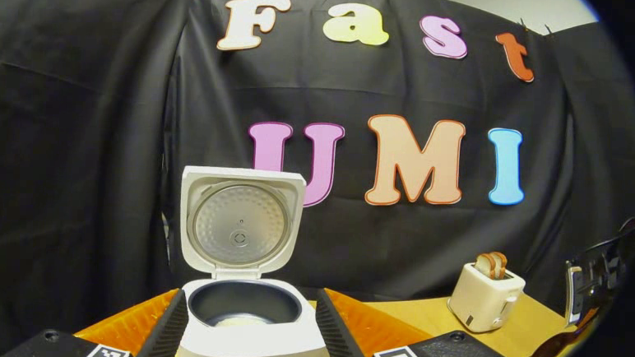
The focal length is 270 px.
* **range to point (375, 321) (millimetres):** 111
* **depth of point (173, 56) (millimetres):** 741
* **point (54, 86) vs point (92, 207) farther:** point (92, 207)
